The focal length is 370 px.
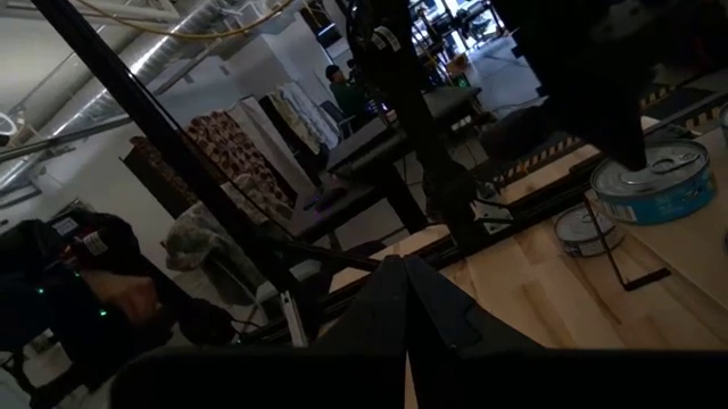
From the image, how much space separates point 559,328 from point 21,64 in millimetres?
4514

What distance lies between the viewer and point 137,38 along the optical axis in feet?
13.24

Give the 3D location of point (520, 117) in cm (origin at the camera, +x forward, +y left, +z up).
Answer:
(29.9, -12.6, 7.2)

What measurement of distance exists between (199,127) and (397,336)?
381.6 cm

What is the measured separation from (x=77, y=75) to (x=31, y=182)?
1.43 meters

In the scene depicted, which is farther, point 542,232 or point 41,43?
point 41,43

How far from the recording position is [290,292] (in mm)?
738

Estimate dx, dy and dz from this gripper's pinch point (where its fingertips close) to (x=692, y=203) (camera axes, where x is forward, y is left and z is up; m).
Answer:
(0.182, -0.250, 0.020)

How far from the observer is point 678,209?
0.29 metres

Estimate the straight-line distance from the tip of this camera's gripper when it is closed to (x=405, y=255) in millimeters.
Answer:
692

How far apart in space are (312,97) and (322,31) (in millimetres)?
837

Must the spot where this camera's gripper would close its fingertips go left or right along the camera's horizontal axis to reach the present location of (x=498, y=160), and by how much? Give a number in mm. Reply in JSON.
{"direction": "right", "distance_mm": 103}

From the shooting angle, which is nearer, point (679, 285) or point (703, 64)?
point (679, 285)

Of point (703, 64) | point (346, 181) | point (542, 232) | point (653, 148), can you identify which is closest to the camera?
point (653, 148)

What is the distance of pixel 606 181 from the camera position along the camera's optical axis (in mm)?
349

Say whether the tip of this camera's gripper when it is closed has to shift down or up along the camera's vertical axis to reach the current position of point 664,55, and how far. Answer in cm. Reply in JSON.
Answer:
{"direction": "up", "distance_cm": 12.3}

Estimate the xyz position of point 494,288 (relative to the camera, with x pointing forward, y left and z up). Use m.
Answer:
(0.574, -0.201, -0.128)

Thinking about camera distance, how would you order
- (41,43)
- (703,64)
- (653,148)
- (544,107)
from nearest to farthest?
(544,107)
(653,148)
(703,64)
(41,43)

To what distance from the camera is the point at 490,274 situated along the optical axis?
608 mm

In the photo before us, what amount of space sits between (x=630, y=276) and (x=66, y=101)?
4.89 metres

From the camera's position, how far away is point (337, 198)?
48.47 inches

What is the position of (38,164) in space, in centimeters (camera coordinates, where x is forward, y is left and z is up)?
(397.7, 356.3, 45.9)

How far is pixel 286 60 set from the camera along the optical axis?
15.912 feet

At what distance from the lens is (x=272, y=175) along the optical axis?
3.90 m

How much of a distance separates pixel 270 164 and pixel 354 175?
2942 mm

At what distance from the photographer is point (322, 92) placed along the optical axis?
4.92m

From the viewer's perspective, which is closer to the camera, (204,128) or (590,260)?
(590,260)
